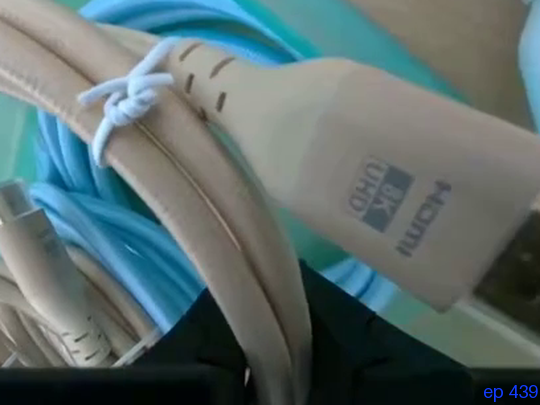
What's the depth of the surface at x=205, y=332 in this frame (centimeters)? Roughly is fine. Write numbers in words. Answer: Seven centimetres.
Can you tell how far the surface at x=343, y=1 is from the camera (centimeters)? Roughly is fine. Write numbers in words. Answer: Eleven centimetres.
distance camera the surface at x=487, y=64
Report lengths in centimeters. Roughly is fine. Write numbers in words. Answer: Eleven centimetres.
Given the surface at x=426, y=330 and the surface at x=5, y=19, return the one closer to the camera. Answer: The surface at x=5, y=19.
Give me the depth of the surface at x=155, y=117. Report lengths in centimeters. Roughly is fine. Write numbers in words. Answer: Seven centimetres.
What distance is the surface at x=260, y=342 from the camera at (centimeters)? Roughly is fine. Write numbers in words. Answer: Seven centimetres.
